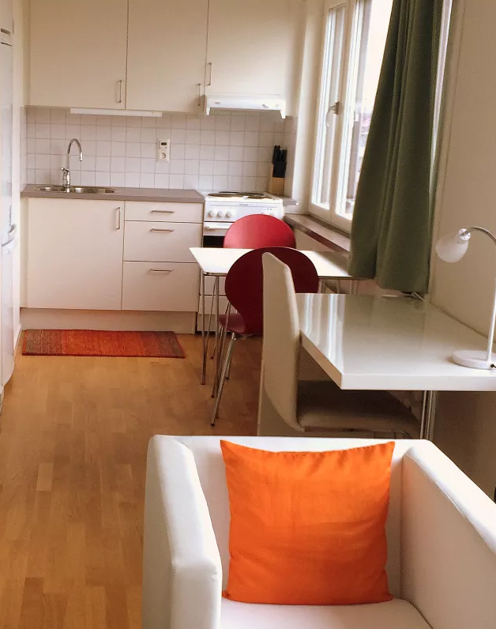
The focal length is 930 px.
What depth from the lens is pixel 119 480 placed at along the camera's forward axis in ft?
12.2

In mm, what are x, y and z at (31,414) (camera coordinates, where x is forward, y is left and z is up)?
(4433, 1036, -478)

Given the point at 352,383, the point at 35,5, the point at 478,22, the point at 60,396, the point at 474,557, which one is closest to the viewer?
the point at 474,557

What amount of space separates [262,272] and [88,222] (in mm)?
2314

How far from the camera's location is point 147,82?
608 cm

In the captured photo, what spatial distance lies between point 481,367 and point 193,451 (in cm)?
100

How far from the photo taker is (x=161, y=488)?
191 cm

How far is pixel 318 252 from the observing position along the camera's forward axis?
505 cm

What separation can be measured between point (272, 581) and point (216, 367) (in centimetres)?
281

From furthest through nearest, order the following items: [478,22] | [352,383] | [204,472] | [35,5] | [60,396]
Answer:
[35,5] → [60,396] → [478,22] → [352,383] → [204,472]

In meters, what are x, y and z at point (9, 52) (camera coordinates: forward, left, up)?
(4.65, 1.18, 1.30)

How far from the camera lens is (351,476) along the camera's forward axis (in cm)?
206

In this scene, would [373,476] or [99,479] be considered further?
[99,479]

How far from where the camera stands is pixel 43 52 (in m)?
5.93

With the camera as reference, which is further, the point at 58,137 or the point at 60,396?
the point at 58,137

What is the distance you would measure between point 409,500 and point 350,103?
3834 millimetres

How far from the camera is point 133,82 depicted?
6.07 metres

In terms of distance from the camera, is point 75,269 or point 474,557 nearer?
point 474,557

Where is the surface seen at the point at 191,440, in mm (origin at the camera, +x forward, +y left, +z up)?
(2158, 132, -294)

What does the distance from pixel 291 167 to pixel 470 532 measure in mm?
4831

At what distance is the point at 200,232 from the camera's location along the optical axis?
6076mm

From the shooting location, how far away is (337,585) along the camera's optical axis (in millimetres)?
2025

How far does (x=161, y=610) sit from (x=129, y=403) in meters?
3.03
